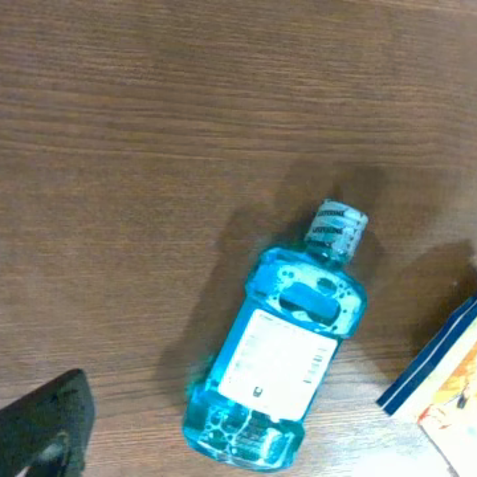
The direct distance between the white barcode label at (x=282, y=357) and the mouthwash bottle at (x=304, y=306) works out to 33 mm.
The camera is separated from the white barcode label at (x=282, y=357) by 260 mm.
The depth at the mouthwash bottle at (x=304, y=306) is 260 mm.
Edge to edge, the white barcode label at (x=282, y=357) spans 54 mm.
